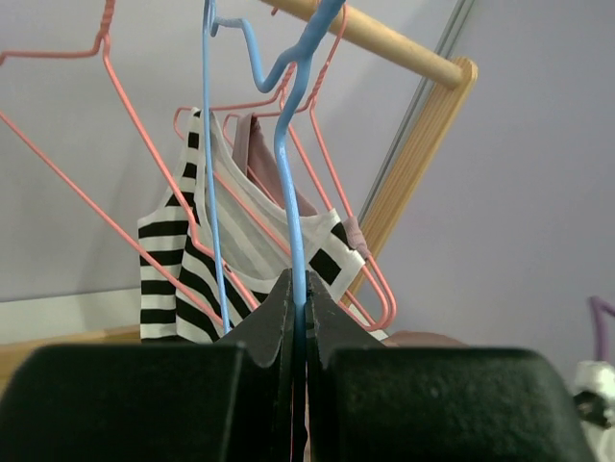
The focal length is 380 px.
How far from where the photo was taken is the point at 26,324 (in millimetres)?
593

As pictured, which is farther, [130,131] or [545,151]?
[545,151]

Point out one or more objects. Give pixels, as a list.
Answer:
- blue hanger (289,192)

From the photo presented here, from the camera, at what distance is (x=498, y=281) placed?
0.801 metres

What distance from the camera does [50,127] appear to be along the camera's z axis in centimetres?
51.7

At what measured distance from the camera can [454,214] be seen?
0.876m

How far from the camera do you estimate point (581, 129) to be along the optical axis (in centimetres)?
68.7

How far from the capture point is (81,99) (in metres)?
0.520

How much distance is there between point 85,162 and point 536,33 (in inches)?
34.11

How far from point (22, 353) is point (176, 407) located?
2.033 ft

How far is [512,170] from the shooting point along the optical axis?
0.778 metres

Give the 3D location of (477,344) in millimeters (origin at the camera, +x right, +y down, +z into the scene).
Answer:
(379, 247, 839)

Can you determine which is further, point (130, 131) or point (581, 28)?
point (581, 28)

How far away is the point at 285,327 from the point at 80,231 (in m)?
0.654

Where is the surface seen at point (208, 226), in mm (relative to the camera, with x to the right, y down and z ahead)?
(-120, -9, 446)

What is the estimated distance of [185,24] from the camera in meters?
0.542

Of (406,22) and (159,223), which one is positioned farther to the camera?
(406,22)

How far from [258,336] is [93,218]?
64.6 centimetres
